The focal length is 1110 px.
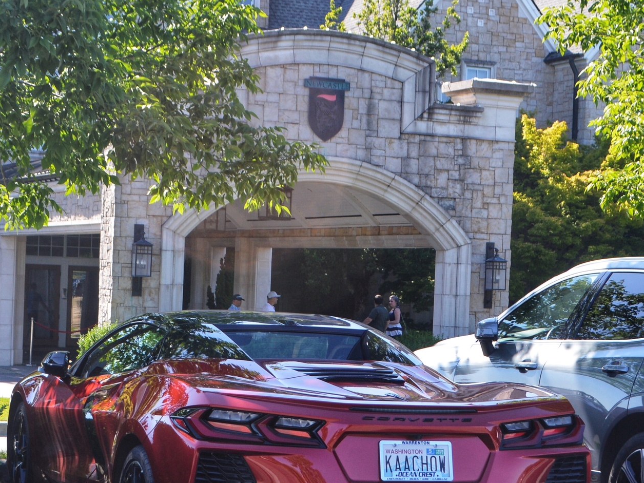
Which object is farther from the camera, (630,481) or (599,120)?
(599,120)

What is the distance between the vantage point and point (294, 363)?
535cm

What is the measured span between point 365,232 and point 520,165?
16.6ft

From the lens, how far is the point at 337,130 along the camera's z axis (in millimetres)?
16553

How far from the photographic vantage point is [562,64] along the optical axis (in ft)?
90.6

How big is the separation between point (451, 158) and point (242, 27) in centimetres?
789

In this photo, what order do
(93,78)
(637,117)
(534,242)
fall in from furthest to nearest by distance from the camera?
(534,242)
(637,117)
(93,78)

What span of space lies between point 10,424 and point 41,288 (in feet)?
54.0

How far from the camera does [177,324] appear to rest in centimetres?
600

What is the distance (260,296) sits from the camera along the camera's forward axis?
22.8 metres

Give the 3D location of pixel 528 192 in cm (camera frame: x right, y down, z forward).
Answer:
(428, -101, 2285)

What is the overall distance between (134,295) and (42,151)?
5770 millimetres

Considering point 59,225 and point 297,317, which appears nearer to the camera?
point 297,317

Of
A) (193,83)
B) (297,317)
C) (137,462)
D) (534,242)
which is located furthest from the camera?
(534,242)

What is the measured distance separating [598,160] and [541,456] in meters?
19.3

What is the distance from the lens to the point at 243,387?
472cm

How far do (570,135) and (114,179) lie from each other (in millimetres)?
19982

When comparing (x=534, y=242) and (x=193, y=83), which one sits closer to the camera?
(x=193, y=83)

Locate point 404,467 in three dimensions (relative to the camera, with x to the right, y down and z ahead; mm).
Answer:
(337, 926, 4506)

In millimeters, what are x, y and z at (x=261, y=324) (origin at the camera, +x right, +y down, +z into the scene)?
(-314, 437, 5805)

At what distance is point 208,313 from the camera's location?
620 cm

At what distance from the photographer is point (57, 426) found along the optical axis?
6.49m

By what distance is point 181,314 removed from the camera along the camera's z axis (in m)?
6.16
